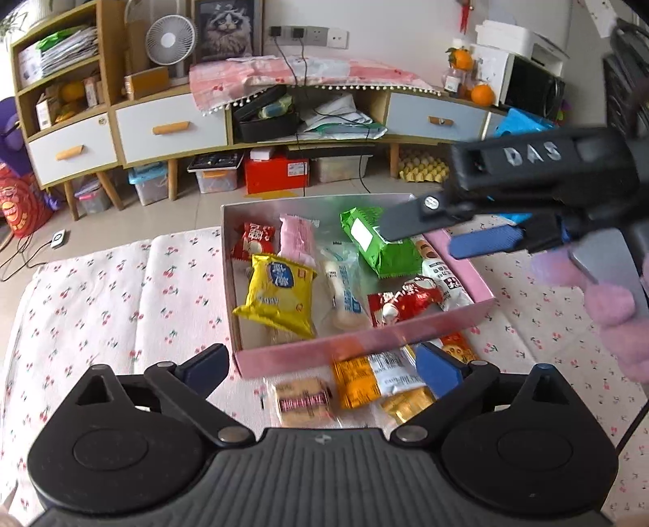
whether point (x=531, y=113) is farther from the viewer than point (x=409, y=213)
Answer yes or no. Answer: Yes.
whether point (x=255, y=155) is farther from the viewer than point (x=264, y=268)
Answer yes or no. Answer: Yes.
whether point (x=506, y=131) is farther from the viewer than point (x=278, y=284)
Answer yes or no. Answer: Yes.
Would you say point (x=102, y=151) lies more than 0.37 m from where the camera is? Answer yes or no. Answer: Yes.
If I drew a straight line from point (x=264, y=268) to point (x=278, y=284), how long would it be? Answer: 0.021 m.
